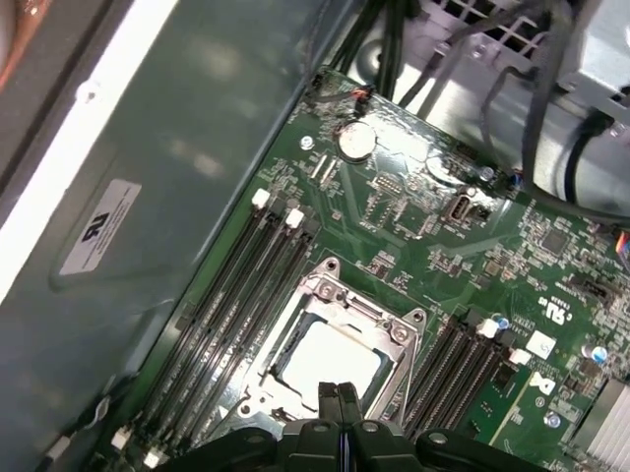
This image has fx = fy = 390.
### how far away is the cpu cover at (369, 310) from the motherboard at (443, 247)
Measure in inches.
2.1

### How much distance separates the camera from the cpu cover at (369, 310), in inches?
8.3

### Identify the one closer to the camera: the surface at (559, 341) or the surface at (266, 50).
surface at (266, 50)

### How long would a straight line from the surface at (304, 247) to the surface at (271, 36) be, in inches?
4.2

